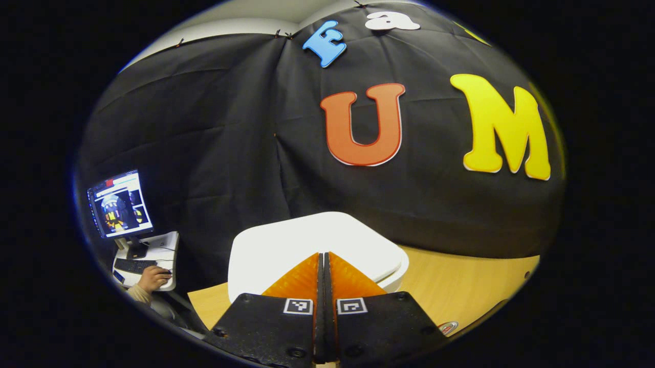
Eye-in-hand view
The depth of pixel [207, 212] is 25.2 inches.
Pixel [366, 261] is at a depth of 6.0 inches.
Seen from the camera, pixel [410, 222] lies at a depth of 17.7 inches.
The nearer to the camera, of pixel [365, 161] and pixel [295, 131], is pixel [365, 161].
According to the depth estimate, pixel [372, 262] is 5.9 inches from the camera.
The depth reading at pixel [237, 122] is 23.9 inches.
